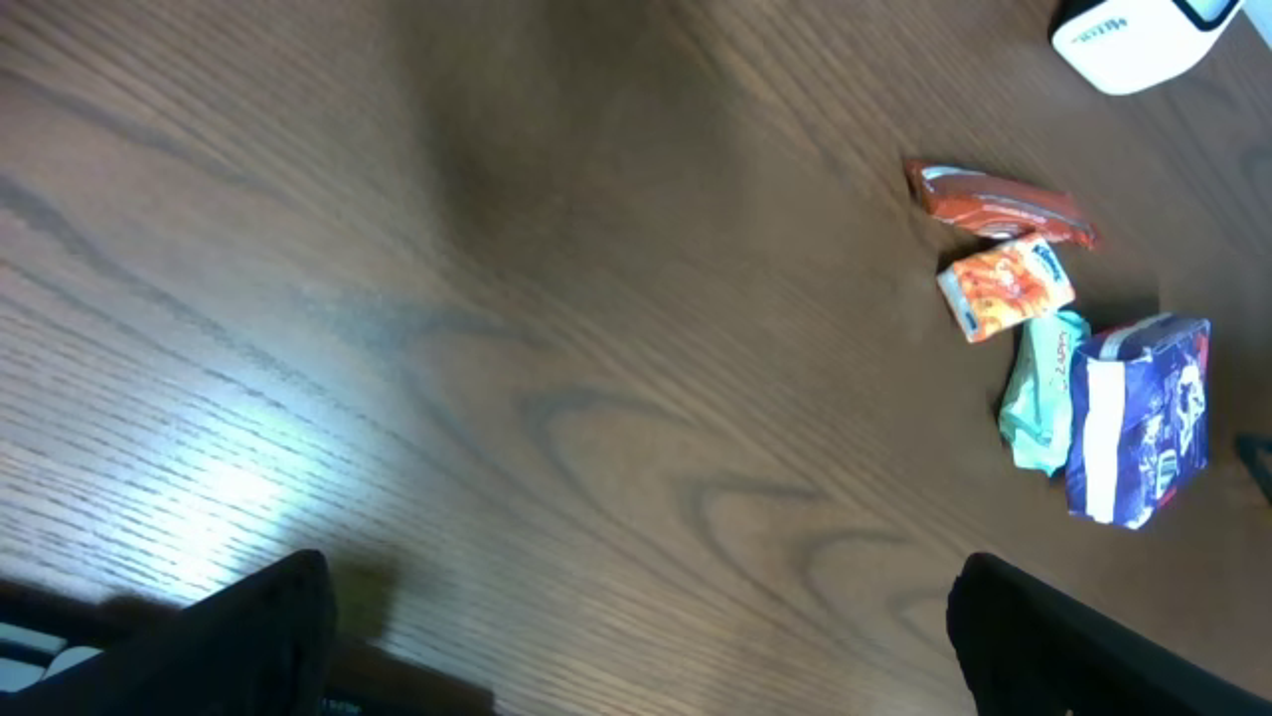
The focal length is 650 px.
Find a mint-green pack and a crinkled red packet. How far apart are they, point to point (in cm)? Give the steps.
Mint-green pack: pixel (1036, 418), depth ~ 44.7 cm
Crinkled red packet: pixel (1004, 209), depth ~ 41.8 cm
Offset in the image plane ~ 14.4 cm
Depth offset = 44.7 - 41.8 = 2.9 cm
Distance = sqrt(offset in the image plane**2 + depth offset**2) = sqrt(14.4**2 + 2.9**2) = 14.7 cm
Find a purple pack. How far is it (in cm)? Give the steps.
Pixel: (1137, 450)
Edges: (1135, 528), (1139, 323)
Apparent size = sqrt((1139 - 1135)**2 + (528 - 323)**2) = 205 px
Actual size ~ 14.3 cm
Depth = focal length * actual size / apparent size = 650 * 14.3 / 205 = 45.3 cm
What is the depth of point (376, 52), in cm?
30.6
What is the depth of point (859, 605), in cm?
45.1
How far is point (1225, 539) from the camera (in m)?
0.605
